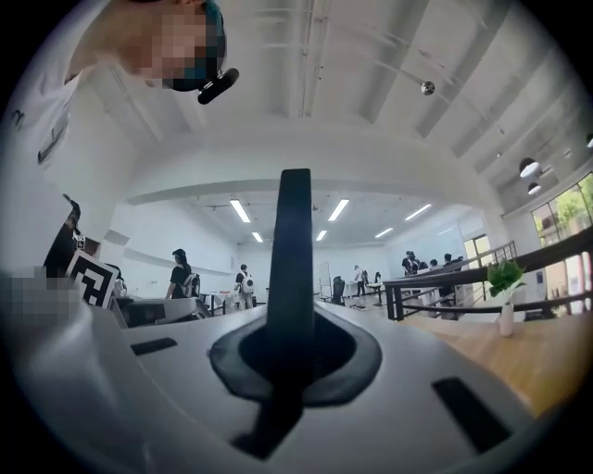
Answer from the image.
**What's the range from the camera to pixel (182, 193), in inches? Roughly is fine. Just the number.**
56

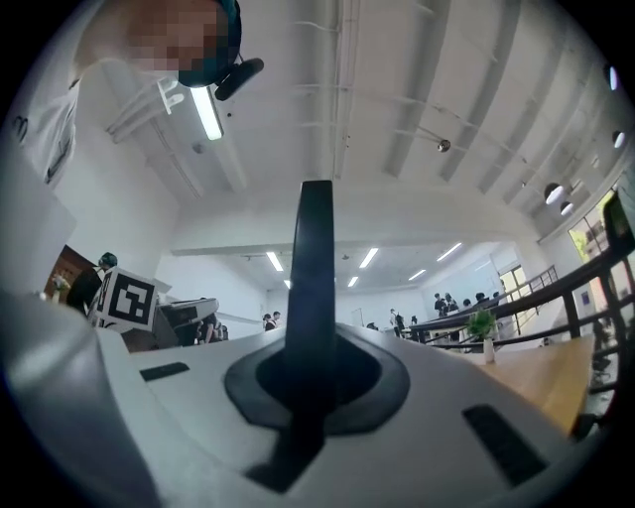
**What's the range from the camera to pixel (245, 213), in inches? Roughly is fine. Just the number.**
83

